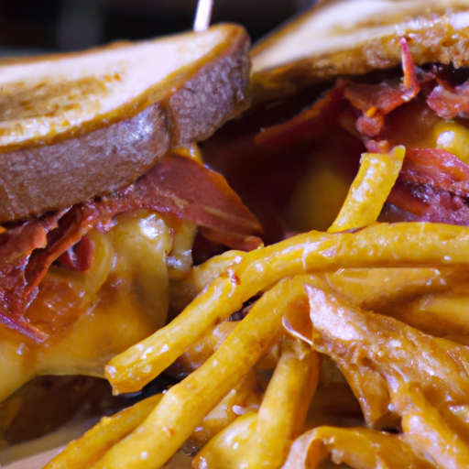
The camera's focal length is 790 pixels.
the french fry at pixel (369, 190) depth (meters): 0.187
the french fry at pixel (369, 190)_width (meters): 0.009
